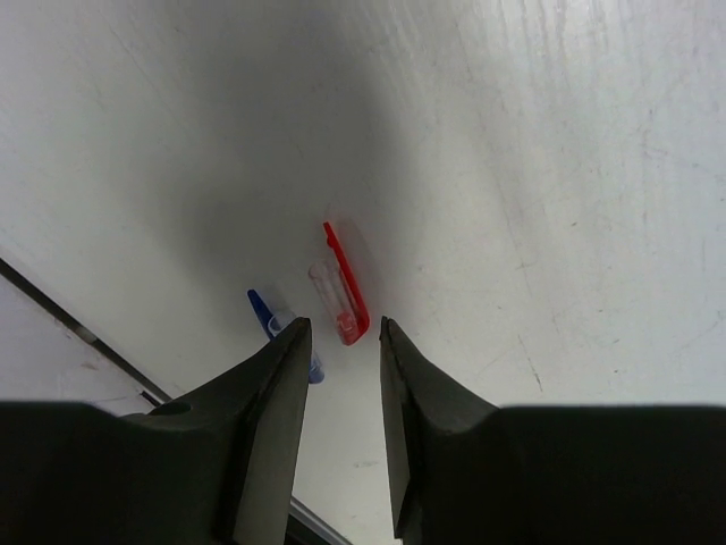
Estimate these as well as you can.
The surface at (469,69) or the surface at (7,384), which one's closer?
Answer:
surface at (469,69)
Is the distance from the camera to the surface at (256,464) greater than the distance to the surface at (391,69)? (Y/N)
Answer:
N.
Relative to the camera, is the surface at (61,137) nearer than the surface at (89,385)? (Y/N)
Answer:
Y.
So how far away from us is the surface at (414,74) in this picture in inches?
Answer:
4.4
What's the spatial distance between the surface at (7,384) and the surface at (414,74) in inches?
Answer:
8.8
How far is the surface at (469,69) to the surface at (391,69) in inches?
Answer:
0.8
